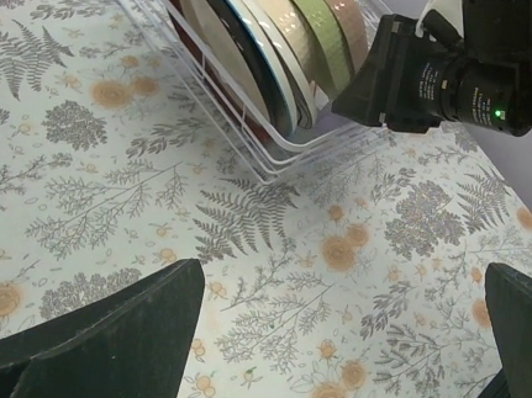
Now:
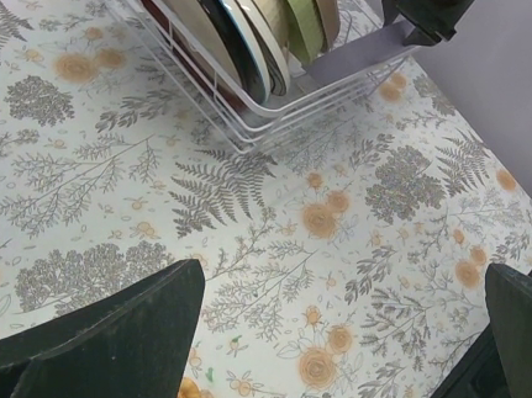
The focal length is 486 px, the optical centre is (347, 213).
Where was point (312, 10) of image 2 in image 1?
[342, 47]
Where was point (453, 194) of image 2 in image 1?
[472, 231]
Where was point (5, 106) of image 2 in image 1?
[42, 130]
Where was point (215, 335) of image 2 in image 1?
[230, 365]
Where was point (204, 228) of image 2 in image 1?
[225, 257]
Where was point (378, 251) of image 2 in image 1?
[395, 287]
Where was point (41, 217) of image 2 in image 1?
[69, 240]
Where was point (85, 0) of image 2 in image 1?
[124, 29]
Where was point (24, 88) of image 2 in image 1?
[61, 112]
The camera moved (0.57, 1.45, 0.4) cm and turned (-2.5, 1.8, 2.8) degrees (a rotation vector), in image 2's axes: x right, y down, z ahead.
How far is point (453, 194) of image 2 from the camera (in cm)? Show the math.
In image 1: (472, 231)
Lens distortion: small
Corrected for the turn = (472, 231) rotated by (2.5, -1.8, -2.8) degrees = (456, 204)
Disparity in y = 204 - 194 = 10 px
Pixels from centre = 204 - 213 = -9 px
Depth = (focal length × move down - pixels from centre × move ahead) / disparity = (486 × 1.45 - (-9) × 0.4) / 10 = (704.7 - (-3.6)) / 10 = 708.3 / 10 = 70.8 cm
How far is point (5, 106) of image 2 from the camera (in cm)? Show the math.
In image 1: (42, 130)
Lens distortion: small
Corrected for the turn = (42, 130) rotated by (2.5, -1.8, -2.8) degrees = (13, 122)
Disparity in y = 122 - 106 = 16 px
Pixels from centre = 122 - 213 = -91 px
Depth = (focal length × move down - pixels from centre × move ahead) / disparity = (486 × 1.45 - (-91) × 0.4) / 16 = (704.7 - (-36.4)) / 16 = 741.1 / 16 = 46.3 cm
